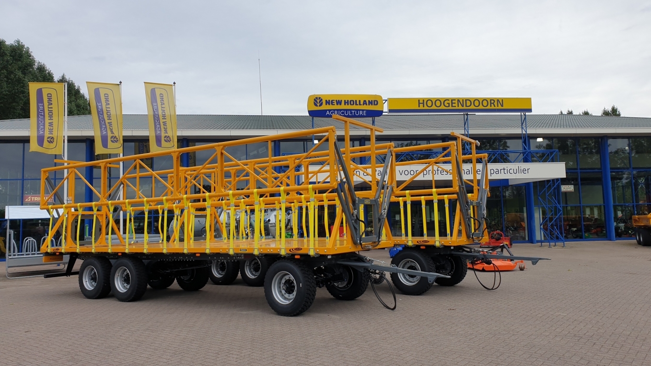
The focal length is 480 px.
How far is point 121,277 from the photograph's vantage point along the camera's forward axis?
1032 cm

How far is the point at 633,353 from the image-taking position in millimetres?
5539

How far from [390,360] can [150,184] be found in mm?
19511

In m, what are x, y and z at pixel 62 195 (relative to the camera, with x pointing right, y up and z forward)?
(-13.13, -0.65, 23.81)

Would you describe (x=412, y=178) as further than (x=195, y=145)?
No

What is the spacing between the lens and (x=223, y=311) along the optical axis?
8.82m

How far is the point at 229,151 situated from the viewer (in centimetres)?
2456

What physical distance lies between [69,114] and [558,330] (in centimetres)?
4322

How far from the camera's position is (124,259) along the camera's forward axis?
10164 millimetres

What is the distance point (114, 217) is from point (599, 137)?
25.2 m

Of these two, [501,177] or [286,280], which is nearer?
[286,280]

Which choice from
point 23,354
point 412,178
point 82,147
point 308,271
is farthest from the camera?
point 82,147

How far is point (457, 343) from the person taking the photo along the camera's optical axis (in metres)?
6.09

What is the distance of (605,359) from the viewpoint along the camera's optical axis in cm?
531

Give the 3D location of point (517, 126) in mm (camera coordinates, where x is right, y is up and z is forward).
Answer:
(10450, 3079, 25953)

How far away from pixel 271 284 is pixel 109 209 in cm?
475

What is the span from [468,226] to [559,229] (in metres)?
17.6

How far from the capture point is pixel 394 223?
24359mm

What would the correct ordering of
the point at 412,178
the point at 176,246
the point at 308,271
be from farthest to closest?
the point at 412,178
the point at 176,246
the point at 308,271

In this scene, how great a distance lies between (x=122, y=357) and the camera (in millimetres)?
5719

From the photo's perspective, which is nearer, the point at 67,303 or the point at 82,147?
the point at 67,303

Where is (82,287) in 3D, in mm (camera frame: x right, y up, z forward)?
(-5482, -2360, 10766)

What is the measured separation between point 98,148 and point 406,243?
1193cm
